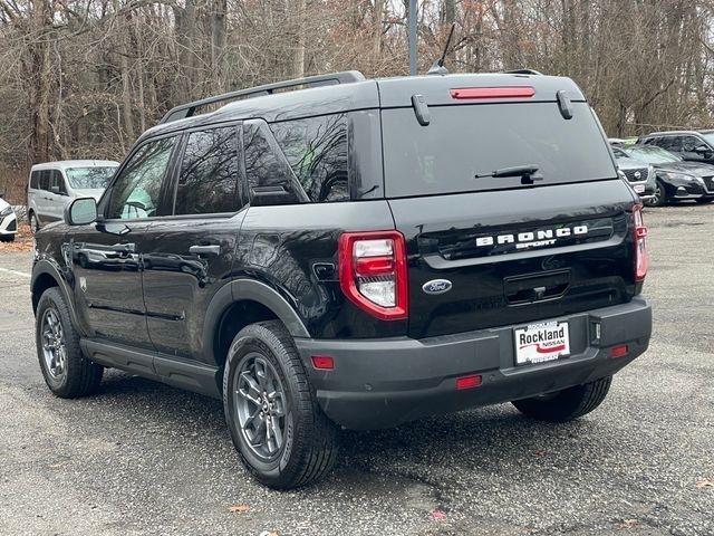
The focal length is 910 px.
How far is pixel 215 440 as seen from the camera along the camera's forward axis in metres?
5.10

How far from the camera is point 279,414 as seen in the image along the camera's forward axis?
4.23m

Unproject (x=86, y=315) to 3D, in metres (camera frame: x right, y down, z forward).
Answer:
(-1.75, 0.31, 5.86)

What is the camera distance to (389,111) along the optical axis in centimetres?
398

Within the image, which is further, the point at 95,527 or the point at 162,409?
the point at 162,409

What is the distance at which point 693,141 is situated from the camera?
23.2 metres

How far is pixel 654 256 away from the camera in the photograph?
1280 cm

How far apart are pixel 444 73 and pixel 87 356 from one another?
302 centimetres

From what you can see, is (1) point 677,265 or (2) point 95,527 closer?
(2) point 95,527

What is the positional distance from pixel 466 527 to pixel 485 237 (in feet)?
4.00

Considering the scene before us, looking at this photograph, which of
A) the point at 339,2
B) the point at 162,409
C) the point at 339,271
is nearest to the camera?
the point at 339,271

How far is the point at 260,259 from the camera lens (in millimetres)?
4188

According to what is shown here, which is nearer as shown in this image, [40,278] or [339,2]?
[40,278]

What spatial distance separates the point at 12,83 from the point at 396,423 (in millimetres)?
21355

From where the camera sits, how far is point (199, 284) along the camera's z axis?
4.64 meters

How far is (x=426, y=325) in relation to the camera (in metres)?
3.80

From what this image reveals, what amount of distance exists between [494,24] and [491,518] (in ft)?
104

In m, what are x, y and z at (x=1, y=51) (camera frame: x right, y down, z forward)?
(-8.42, -5.12, 21.50)

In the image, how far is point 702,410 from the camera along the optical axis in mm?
5316

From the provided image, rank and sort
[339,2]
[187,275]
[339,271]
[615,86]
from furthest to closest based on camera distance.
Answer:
[615,86] → [339,2] → [187,275] → [339,271]

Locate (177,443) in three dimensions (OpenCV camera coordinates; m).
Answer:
(-1.00, 0.98, 5.07)

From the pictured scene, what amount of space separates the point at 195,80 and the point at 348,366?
2022cm

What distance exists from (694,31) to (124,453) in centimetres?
3289
